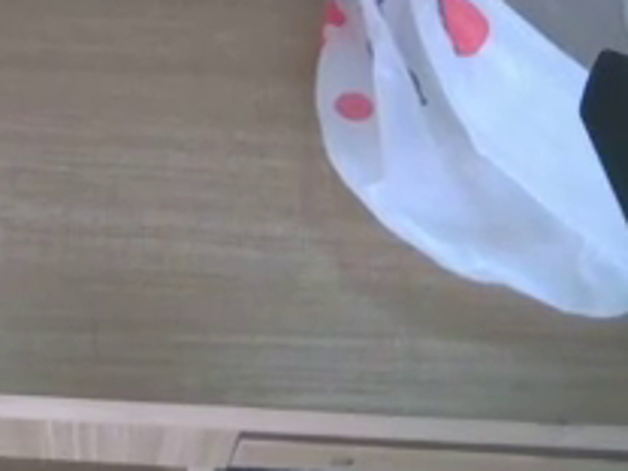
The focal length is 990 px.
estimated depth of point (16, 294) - 392 millimetres
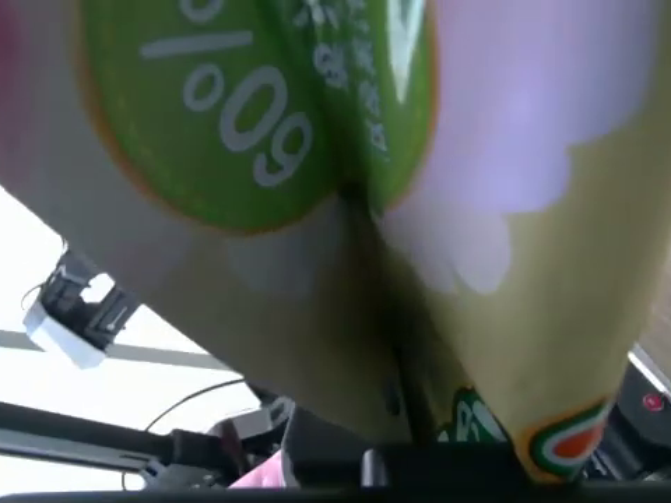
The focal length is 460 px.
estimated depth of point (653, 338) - 310 millimetres
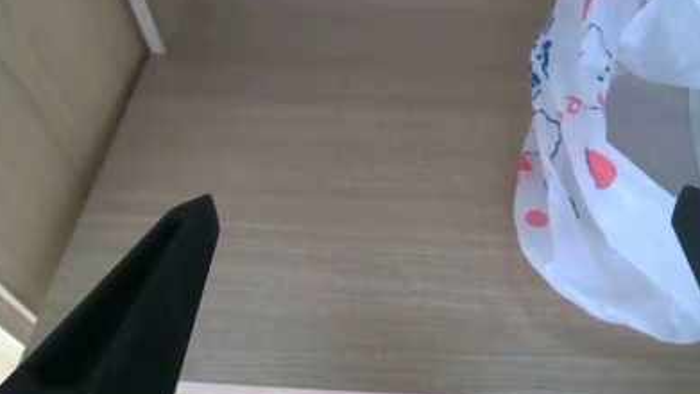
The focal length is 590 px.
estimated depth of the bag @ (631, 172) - 346 millimetres
